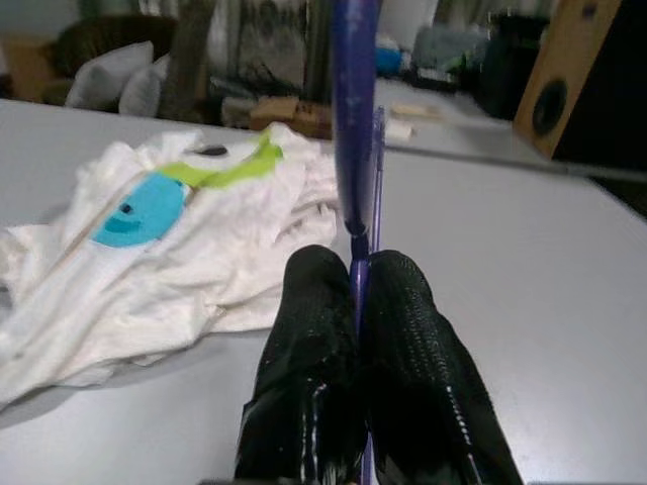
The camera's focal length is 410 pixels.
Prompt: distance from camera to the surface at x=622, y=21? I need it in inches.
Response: 26.0 in.

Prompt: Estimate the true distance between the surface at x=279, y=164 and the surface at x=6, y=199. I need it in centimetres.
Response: 30.1 cm.

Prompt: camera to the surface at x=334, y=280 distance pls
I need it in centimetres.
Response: 7.8 cm.

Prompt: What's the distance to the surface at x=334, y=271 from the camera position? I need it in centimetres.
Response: 8.0 cm.

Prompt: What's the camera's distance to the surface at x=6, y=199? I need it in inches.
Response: 17.4 in.

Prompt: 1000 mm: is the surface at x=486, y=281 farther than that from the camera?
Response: No.

